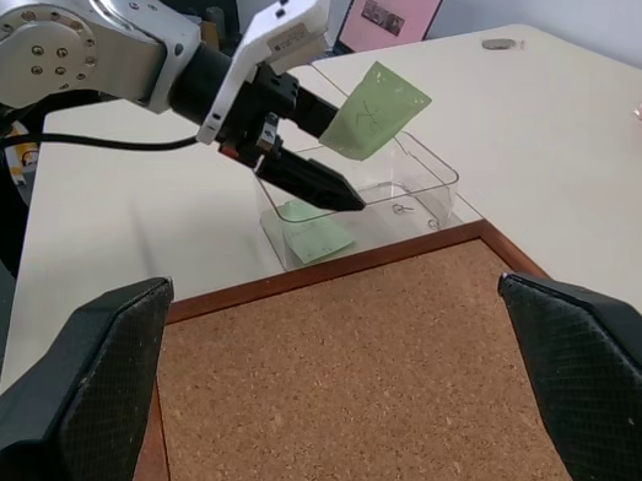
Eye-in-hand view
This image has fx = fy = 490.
Depth comparison of point 258,317 and point 517,290: the farther is point 258,317.
Seen from the camera, point 193,458 lies at a depth of 0.246 metres.
Point 262,167 has a depth from the camera of 0.309 metres.
In camera coordinates, point 211,362 has a depth of 0.295 metres.
The distance from the camera to point 122,405 is 0.070 metres.
From point 517,290 to point 211,362 it is 0.234 metres.
The vector from point 193,458 to point 301,44 has a length of 0.233 metres.
In the real scene, point 262,167 and point 258,317 are separated by 0.100 metres, point to point.
